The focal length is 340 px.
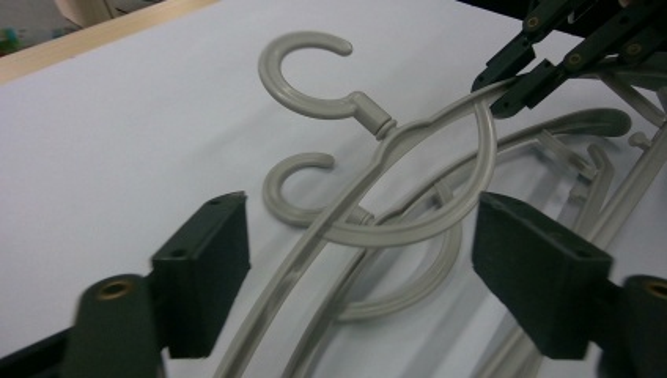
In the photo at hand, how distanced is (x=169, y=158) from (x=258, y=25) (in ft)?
0.70

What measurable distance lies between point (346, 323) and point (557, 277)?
12.8 centimetres

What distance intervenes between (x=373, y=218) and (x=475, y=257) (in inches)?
4.74

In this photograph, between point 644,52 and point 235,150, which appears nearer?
point 644,52

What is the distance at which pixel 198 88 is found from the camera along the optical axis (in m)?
0.30

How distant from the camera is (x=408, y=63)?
34.1cm

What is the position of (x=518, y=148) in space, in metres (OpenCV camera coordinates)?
(0.148, -0.031, 0.269)

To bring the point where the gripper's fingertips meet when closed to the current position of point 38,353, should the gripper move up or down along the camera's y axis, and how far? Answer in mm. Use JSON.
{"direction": "down", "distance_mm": 21}

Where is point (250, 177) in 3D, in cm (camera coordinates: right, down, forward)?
(-5.7, -0.8, 24.0)

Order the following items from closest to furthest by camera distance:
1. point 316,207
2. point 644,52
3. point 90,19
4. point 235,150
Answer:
1. point 644,52
2. point 316,207
3. point 235,150
4. point 90,19

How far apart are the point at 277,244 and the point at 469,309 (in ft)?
0.38

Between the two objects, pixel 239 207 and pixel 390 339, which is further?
pixel 390 339

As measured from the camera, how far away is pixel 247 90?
305mm

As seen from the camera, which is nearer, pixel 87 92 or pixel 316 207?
pixel 316 207

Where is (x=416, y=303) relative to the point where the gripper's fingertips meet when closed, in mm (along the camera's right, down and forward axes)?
(35, 55, 70)

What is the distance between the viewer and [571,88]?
0.32 m

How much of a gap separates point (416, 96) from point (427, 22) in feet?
0.49

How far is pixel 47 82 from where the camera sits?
30.0 cm

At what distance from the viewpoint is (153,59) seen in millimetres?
332

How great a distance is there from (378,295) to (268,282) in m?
0.06

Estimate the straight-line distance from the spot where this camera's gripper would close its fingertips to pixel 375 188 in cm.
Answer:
12.7

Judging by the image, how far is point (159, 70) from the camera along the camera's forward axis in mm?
321

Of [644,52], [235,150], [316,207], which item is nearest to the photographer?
[644,52]

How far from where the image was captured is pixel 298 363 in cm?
16.3

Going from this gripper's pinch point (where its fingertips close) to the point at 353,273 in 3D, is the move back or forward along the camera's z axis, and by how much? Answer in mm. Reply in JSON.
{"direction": "forward", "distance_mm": 80}

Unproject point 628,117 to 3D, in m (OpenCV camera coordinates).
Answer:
(0.238, -0.057, 0.271)

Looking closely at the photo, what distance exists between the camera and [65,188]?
0.23 meters
